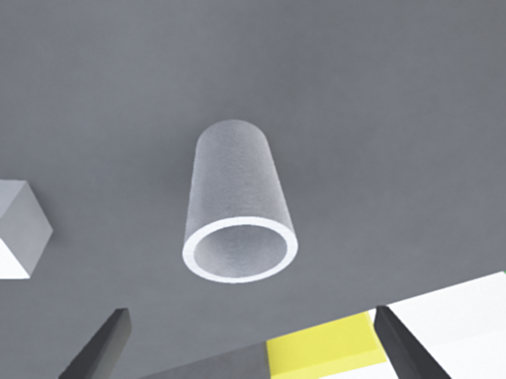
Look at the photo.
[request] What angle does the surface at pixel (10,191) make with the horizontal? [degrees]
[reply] About 90 degrees.
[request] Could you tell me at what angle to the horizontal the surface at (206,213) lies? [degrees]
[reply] About 88 degrees.
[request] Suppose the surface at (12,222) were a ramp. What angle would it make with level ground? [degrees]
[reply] About 90 degrees.
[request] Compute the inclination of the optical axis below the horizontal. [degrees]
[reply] About 45 degrees.
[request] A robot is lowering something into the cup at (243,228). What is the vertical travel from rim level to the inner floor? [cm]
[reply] About 7 cm.
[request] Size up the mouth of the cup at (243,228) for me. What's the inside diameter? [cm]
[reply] About 4 cm.
